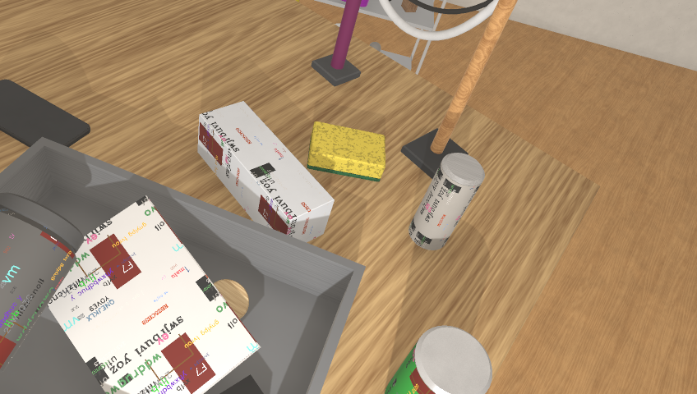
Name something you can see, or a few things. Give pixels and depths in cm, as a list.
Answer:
- can (445, 200): 65.3 cm
- phone (36, 117): 70.9 cm
- sponge (347, 152): 76.5 cm
- book (148, 310): 51.0 cm

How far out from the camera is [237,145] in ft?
2.212

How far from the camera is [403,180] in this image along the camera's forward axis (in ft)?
2.632

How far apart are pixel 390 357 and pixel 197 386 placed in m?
0.215

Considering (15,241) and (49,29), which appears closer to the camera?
(15,241)

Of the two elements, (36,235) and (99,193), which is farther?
(99,193)

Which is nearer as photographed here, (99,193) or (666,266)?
(99,193)

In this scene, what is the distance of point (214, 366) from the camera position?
499 millimetres

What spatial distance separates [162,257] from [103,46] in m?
0.472

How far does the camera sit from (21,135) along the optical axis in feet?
2.246

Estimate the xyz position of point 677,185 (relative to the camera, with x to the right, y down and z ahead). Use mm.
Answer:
(1466, -53, 2466)

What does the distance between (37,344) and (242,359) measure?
0.203 meters

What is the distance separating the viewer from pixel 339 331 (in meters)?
0.531

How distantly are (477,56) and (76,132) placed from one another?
52.4 centimetres

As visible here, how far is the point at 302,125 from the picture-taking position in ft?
2.724

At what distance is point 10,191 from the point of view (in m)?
0.571

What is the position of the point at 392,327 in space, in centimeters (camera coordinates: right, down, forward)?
(5.0, 14.9, 63.5)

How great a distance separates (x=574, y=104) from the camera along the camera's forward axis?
271.7 centimetres
